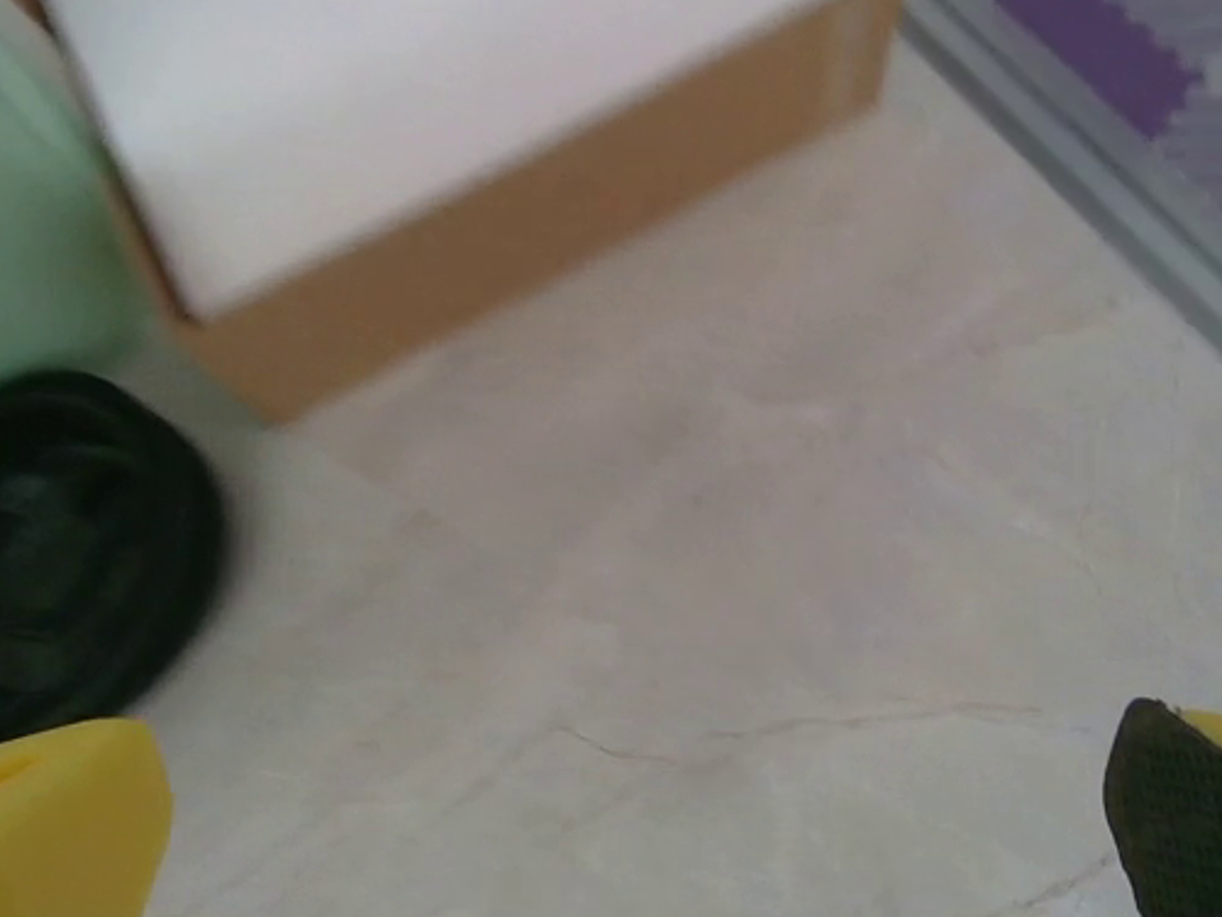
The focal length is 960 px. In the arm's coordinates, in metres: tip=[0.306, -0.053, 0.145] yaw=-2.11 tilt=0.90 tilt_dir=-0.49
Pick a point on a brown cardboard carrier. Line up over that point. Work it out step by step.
Brown cardboard carrier: at (425, 279)
Where the gripper would land: (681, 815)
Gap right in the picture: about -0.061 m
Gap up in the picture: about 0.125 m
Picture right, in the arm's axes = (cos(yaw), sin(yaw)) = (cos(-2.11), sin(-2.11)) = (-0.513, -0.858)
Picture up, in the arm's axes = (-sin(yaw), cos(yaw)) = (0.858, -0.513)
Move = gap right * picture right + gap up * picture up = -0.061 * (-0.513, -0.858) + 0.125 * (0.858, -0.513) = (0.139, -0.012) m
Target = tip + move = (0.306, -0.053) + (0.139, -0.012) = (0.445, -0.065) m
Distance to move = sqrt(0.139^2 + (-0.012)^2) = 0.140 m
Lined up before the move (within 0.02 m)? 0.140 >= 0.02, so no
